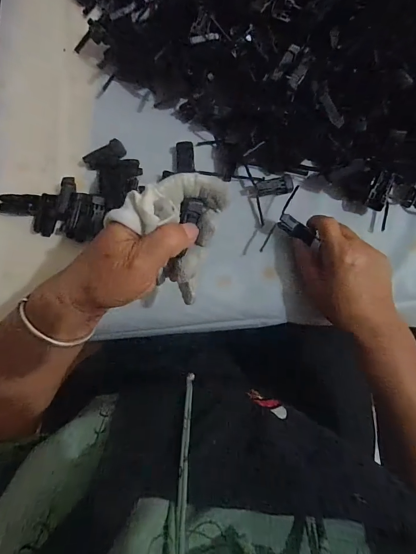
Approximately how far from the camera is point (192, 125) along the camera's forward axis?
15.28 inches

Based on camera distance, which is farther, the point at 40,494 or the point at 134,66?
the point at 134,66

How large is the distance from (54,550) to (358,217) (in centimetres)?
37.0

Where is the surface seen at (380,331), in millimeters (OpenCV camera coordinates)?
(157, 48, 290)

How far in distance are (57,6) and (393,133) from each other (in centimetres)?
49.8

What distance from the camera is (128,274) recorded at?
218mm

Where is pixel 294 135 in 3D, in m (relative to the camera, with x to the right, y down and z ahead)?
(0.100, -0.164, 0.344)

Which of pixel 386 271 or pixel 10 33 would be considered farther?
pixel 10 33

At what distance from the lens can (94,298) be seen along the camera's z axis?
0.750 feet

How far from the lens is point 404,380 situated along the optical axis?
0.933 ft

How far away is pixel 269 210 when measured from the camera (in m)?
0.361

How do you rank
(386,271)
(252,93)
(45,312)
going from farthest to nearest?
(252,93) → (386,271) → (45,312)

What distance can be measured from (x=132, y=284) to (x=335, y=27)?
0.329 meters

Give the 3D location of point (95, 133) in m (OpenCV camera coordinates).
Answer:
(-0.142, -0.185, 0.394)

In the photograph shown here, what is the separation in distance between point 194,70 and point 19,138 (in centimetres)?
22.8

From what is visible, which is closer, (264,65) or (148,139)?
(264,65)

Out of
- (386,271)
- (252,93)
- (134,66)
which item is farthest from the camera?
(134,66)

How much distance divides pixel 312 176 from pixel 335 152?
0.036 m

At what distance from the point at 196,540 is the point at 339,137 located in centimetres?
36.7

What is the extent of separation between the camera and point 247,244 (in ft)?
1.162

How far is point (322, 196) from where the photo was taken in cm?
36.5

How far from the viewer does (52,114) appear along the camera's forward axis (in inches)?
15.51

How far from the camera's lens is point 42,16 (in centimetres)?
42.7
